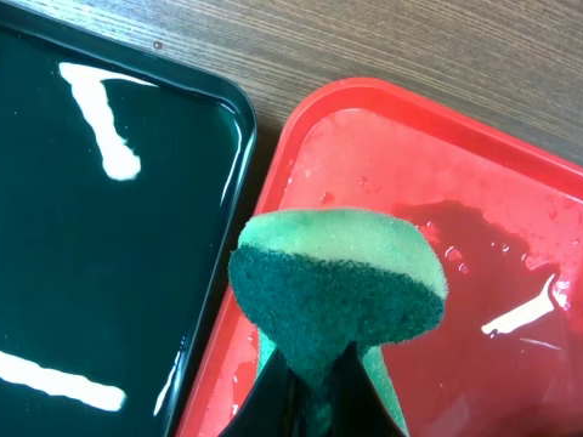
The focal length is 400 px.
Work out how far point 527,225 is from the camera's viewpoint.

249mm.

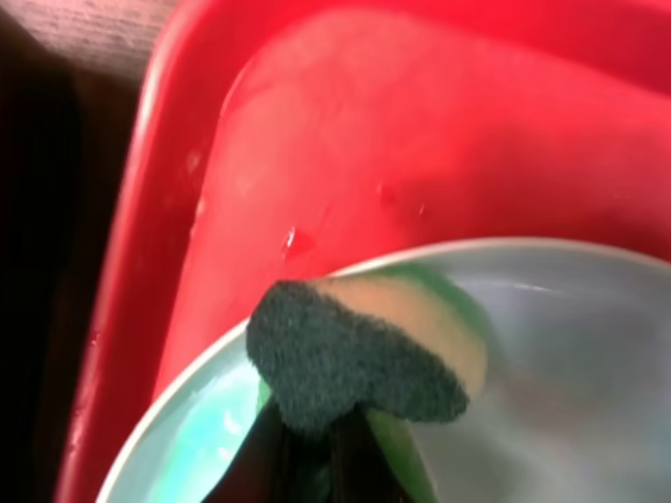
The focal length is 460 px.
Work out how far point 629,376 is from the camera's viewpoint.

113mm.

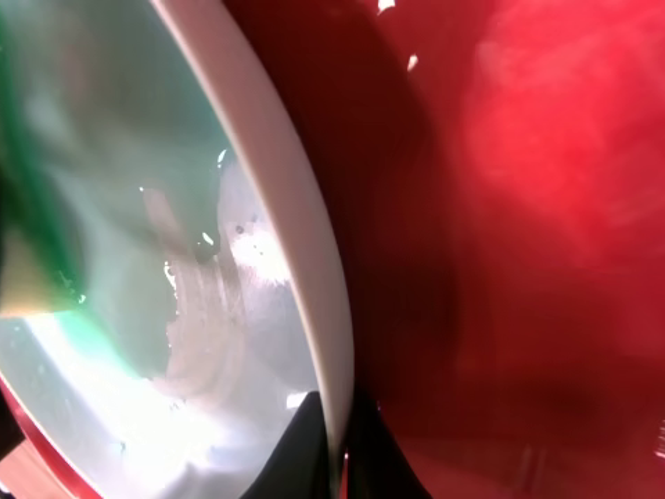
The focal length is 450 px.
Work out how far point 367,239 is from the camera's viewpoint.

78mm.

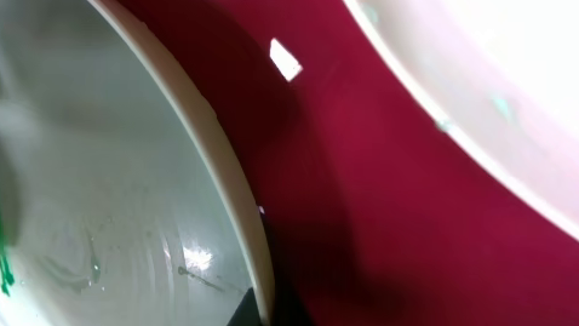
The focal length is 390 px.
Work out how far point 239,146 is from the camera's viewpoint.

91mm.

